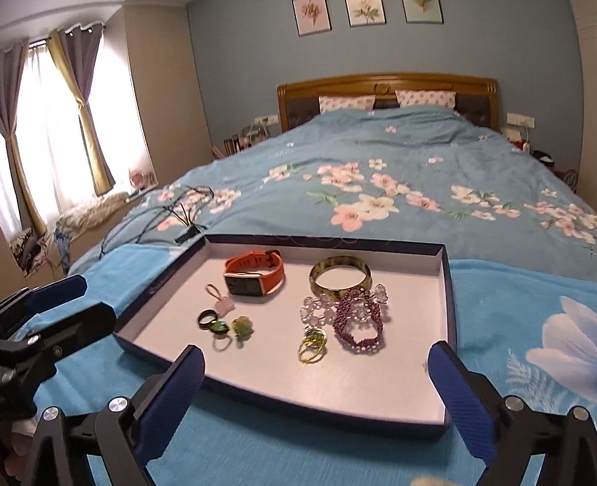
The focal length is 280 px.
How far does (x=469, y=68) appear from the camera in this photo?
148.8 cm

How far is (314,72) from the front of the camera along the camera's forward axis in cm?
203.8

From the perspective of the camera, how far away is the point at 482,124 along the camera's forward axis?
5.140 ft

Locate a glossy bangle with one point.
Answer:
[341, 276]

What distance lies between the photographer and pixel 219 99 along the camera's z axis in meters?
2.51

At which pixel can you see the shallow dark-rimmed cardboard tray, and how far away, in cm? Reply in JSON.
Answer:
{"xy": [403, 372], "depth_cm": 17.2}

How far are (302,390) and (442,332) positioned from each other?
0.12 meters

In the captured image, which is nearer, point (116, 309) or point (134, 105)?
point (116, 309)

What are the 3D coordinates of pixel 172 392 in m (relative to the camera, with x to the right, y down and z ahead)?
(-0.044, 0.049, 0.077)

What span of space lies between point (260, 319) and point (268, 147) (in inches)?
55.35

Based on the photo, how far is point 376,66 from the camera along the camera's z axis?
5.946 ft

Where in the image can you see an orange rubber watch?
(253, 272)

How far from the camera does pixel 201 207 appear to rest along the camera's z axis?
0.90m

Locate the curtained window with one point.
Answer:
(50, 138)

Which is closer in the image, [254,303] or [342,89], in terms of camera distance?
[254,303]

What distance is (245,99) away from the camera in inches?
94.90

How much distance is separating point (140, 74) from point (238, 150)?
1248 millimetres

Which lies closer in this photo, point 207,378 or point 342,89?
point 207,378

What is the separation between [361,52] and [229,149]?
142.0 cm

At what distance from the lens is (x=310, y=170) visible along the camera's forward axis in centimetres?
77.2

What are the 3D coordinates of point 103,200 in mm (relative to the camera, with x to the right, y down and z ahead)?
(-1595, -388, 1837)
